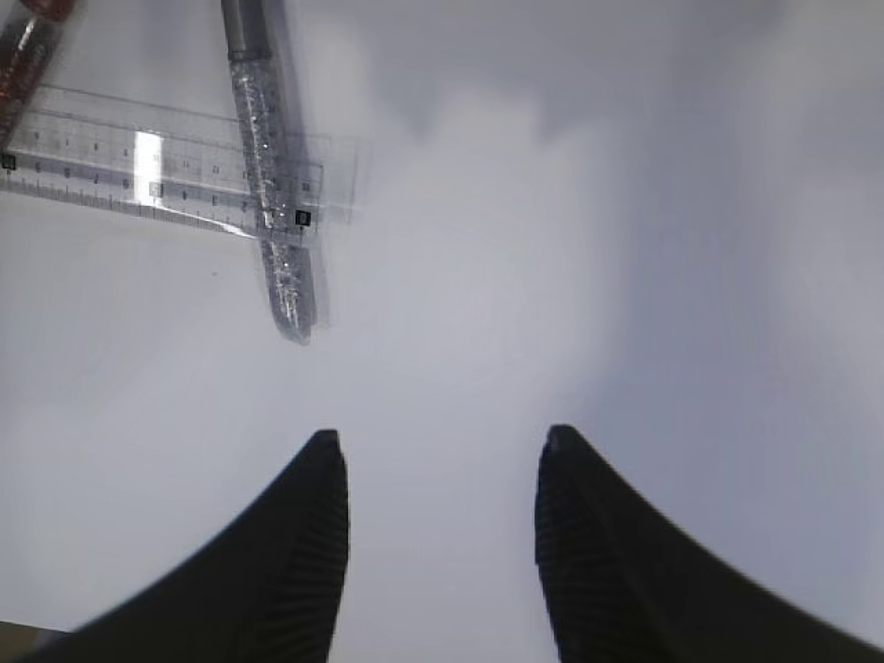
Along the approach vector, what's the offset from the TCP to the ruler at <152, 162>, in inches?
5.4
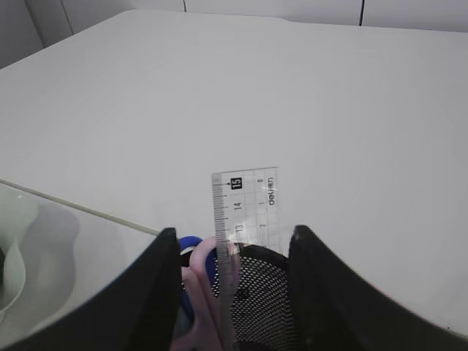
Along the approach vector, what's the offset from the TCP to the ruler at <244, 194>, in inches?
1.2
